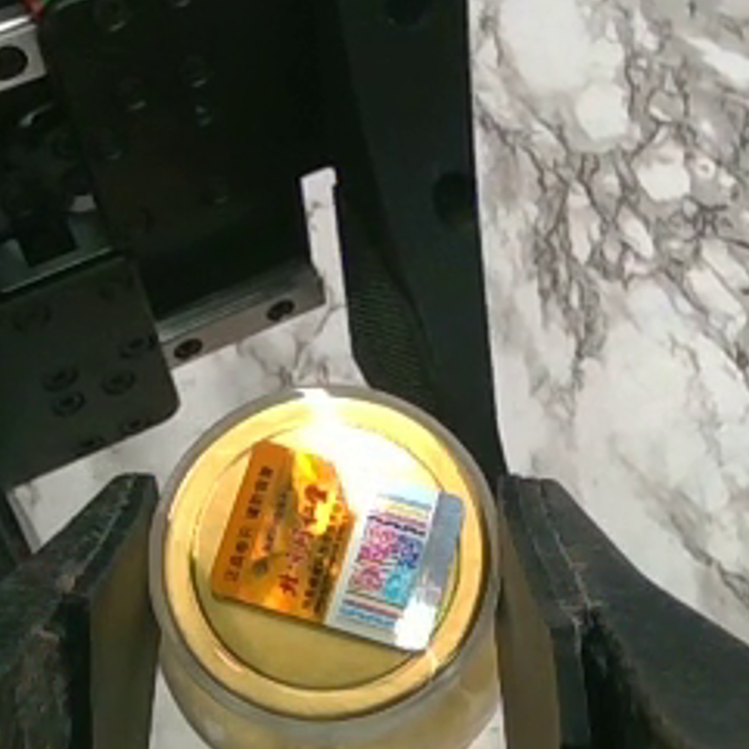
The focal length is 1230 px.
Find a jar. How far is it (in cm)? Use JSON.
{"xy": [318, 542], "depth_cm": 13.5}
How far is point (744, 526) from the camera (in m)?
0.426
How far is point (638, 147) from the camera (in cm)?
51.7
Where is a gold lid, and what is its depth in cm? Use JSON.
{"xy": [306, 669], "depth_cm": 13.0}
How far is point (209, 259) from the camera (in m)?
0.220
